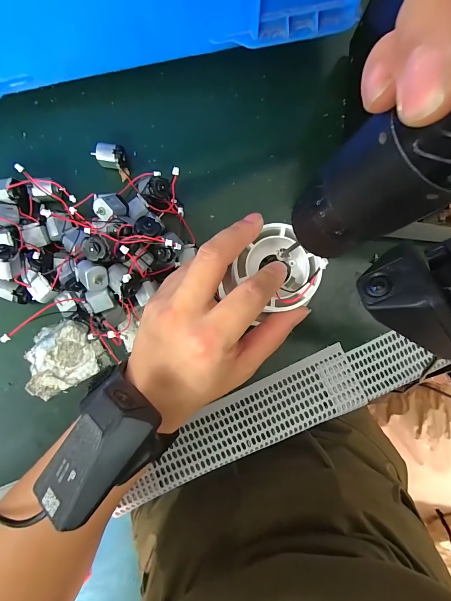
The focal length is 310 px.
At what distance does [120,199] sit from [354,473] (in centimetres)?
36.3

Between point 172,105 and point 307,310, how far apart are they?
9.27 inches

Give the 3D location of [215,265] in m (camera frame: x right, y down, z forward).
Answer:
(-0.005, -0.019, 0.164)

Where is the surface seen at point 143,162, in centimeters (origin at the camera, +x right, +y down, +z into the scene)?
(-7.3, -12.4, 27.8)

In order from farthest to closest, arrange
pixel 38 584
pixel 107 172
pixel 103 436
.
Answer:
pixel 107 172
pixel 38 584
pixel 103 436

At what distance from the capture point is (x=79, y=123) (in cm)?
27.6

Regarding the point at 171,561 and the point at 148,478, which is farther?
the point at 171,561

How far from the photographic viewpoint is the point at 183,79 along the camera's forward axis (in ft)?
0.95

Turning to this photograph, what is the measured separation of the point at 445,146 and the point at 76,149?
28.3cm

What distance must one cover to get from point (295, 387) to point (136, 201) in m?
0.21

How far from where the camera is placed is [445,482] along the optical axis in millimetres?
716

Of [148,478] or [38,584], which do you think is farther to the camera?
[148,478]

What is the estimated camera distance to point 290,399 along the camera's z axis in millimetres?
262

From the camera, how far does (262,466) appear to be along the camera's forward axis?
1.120ft

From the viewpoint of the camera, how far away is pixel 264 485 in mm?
321

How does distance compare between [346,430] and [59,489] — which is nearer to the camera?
[59,489]

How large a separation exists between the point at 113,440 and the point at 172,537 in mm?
257

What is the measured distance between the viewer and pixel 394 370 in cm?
26.7

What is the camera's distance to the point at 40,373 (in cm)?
25.6

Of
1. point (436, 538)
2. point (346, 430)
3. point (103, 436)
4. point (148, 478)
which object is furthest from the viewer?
point (436, 538)

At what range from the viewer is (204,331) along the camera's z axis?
0.15 metres

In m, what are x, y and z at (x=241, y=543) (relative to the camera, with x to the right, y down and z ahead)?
(0.015, 0.219, 0.279)

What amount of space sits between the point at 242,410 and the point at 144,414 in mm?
128
